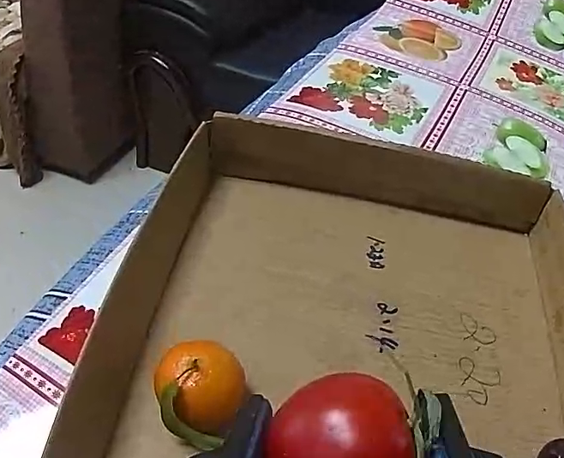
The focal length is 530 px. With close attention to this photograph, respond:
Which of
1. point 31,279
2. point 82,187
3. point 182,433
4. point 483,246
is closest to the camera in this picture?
point 182,433

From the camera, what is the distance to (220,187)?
303mm

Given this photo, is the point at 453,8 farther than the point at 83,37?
No

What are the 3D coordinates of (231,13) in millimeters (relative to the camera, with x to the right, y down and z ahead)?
(-134, -535, 1236)

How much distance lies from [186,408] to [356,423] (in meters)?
0.095

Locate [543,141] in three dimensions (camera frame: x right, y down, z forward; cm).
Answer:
(20.1, -7.2, 37.2)

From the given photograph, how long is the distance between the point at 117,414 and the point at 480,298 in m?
0.182

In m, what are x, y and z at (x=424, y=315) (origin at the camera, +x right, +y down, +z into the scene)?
(0.068, 0.041, 0.244)

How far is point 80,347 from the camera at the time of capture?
0.225 metres

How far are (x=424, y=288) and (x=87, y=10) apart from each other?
4.017 feet

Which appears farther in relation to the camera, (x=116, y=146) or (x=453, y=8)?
(x=116, y=146)

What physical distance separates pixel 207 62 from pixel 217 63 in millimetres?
29

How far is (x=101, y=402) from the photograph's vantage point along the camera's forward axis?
0.185m

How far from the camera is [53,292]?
0.257 metres

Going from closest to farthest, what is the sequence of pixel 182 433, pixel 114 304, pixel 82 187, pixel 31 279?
pixel 182 433 → pixel 114 304 → pixel 31 279 → pixel 82 187

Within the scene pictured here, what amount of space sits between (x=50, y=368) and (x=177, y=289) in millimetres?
71

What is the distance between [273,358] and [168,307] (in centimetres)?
5.5

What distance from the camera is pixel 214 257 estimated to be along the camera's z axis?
0.864ft

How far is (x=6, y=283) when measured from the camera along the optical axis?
4.116 ft

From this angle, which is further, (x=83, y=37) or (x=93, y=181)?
(x=93, y=181)

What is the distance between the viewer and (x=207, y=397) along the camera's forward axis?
0.179 metres

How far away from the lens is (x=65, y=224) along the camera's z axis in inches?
55.55

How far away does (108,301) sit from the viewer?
0.195 m
